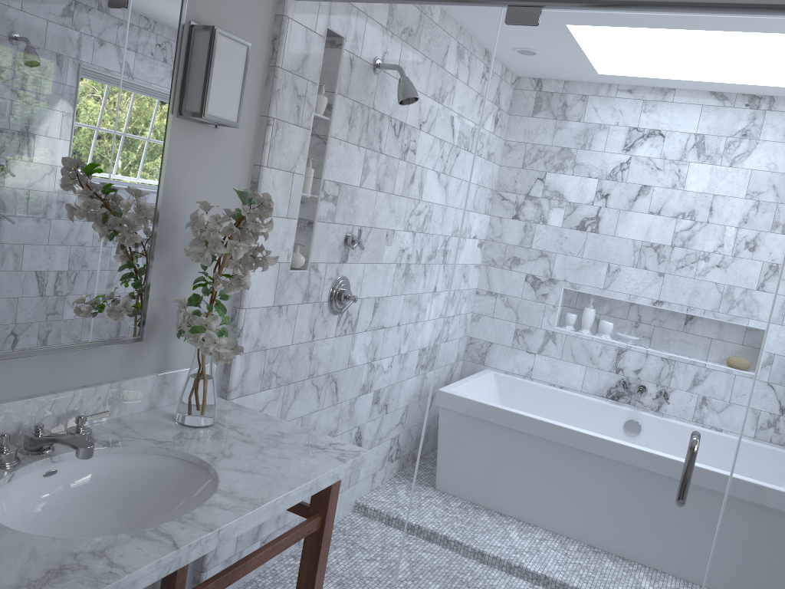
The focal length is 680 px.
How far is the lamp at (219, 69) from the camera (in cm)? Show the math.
Edges: (220, 28), (207, 124)
Actual span ≈ 27.9 cm
Span in the image = √((220 - 207)² + (124 - 28)²) = 97 px
Distance from the camera = focal length × actual span / span in the image = 680 × 27.9 / 97 = 195.6 cm
